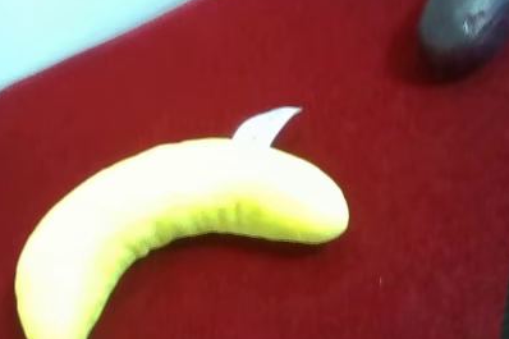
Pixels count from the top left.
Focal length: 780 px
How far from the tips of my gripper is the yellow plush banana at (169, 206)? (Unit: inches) Around 9.9 inches to the yellow plush banana at (169, 206).
